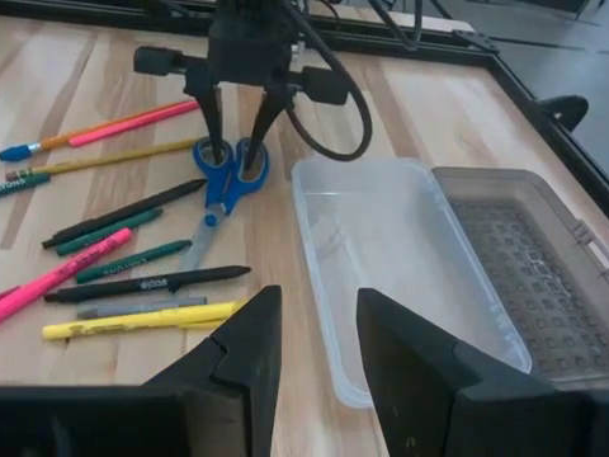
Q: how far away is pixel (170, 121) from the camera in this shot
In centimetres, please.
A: ~43.3cm
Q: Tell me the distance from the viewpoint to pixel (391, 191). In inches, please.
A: ~16.4in
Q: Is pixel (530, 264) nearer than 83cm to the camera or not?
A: yes
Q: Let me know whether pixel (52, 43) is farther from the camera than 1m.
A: no
